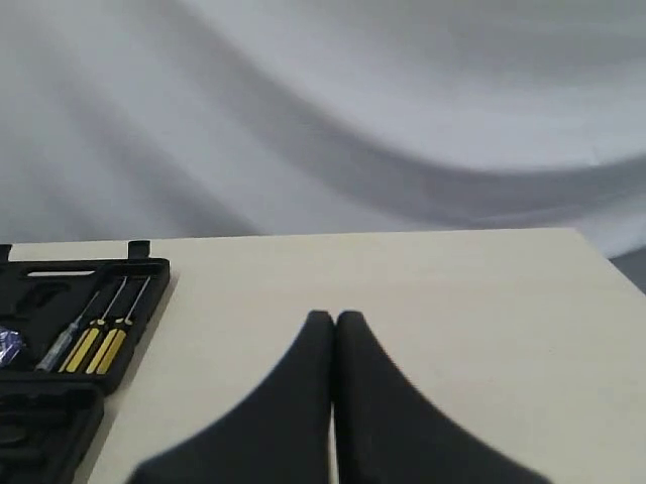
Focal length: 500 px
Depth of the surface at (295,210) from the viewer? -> The surface at (295,210) sits about 1.043 meters away.
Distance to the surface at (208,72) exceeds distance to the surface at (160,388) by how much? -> By about 0.396 meters.
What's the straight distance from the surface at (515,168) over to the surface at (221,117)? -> Somewhere around 0.571 meters.
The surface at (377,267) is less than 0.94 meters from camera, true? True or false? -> true
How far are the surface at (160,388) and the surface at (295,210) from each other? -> Around 0.590 meters.
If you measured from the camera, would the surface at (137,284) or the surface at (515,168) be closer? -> That's the surface at (137,284).
